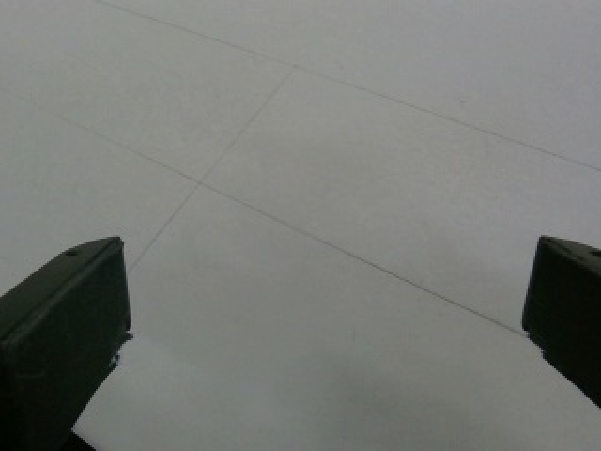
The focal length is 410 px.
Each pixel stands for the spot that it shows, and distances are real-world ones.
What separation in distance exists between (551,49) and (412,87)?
8.7 cm

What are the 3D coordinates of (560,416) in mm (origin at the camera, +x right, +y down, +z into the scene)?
(90, 66, 143)

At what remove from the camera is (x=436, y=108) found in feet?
0.709

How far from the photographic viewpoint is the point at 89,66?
24.0cm

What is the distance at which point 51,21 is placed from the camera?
0.860 feet

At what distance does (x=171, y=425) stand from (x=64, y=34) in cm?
24.7

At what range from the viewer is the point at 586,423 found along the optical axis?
0.141 metres

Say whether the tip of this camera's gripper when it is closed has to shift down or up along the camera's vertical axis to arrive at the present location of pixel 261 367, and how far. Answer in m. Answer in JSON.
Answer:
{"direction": "down", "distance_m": 0.047}

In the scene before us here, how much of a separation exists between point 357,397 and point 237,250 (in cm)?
7.6

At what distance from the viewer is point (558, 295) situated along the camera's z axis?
8.7cm

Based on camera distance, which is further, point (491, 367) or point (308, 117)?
point (308, 117)

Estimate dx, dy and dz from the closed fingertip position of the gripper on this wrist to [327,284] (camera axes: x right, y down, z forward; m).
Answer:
(0.006, 0.018, 0.057)

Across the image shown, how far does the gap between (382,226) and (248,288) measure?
0.211 ft

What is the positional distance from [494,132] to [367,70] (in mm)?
76

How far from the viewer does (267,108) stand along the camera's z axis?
0.719ft

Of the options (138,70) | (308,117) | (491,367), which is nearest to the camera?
(491,367)

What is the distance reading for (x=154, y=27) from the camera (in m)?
0.256

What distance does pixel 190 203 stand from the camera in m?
0.191

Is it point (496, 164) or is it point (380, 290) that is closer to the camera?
point (380, 290)

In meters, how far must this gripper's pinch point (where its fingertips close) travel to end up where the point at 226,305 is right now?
0.070

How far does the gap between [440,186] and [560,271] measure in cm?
11.0

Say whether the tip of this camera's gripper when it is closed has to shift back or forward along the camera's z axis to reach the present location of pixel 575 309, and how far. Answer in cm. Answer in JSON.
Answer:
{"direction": "back", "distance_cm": 2.9}

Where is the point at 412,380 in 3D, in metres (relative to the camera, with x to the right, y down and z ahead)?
(0.041, 0.057, 0.151)

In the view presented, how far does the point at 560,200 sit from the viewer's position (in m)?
0.186

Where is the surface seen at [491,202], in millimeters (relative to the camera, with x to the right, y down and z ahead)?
(86, -11, 187)

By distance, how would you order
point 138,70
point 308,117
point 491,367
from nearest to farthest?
point 491,367 < point 308,117 < point 138,70

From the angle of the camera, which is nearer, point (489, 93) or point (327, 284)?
point (327, 284)
